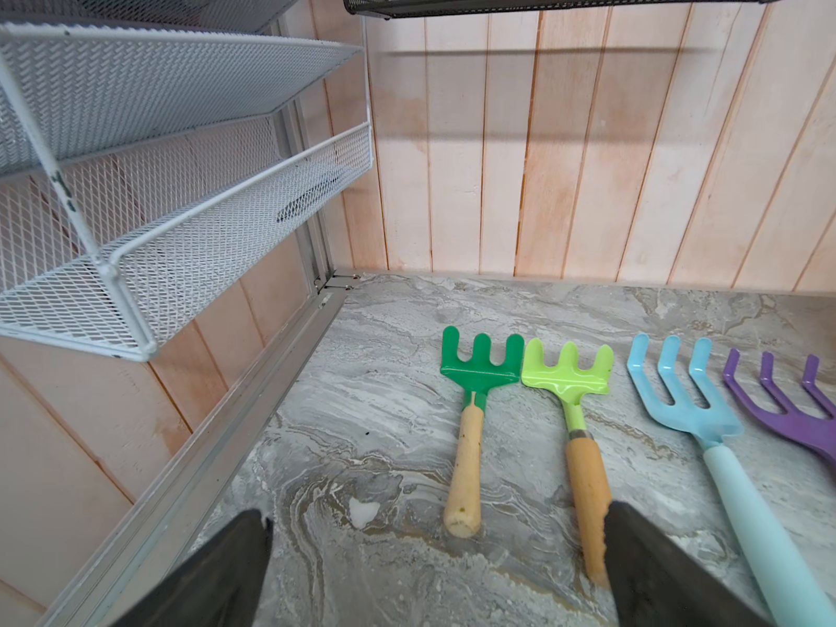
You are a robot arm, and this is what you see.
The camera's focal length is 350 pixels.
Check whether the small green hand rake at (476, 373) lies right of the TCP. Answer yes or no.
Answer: Yes
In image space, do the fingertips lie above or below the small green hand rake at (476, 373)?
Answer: The fingertips appear below the small green hand rake at (476, 373) in the picture.
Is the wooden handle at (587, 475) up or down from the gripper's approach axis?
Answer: Move the gripper down.
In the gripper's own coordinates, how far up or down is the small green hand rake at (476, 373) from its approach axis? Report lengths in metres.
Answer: It's 0.094 metres down in the gripper's frame.
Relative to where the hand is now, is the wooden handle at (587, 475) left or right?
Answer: Easy: right.
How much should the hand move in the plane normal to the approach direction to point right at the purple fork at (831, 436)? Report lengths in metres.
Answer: You'd move 0.287 metres right and 0.096 metres down.
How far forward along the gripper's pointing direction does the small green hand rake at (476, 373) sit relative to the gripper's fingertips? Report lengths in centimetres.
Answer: Estimated 19.9 centimetres.
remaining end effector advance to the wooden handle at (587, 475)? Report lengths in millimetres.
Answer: 95 millimetres ahead.
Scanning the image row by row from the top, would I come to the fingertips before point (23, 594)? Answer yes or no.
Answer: Yes.
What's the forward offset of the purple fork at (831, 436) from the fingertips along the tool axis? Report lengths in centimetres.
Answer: Something like 12.8 centimetres.
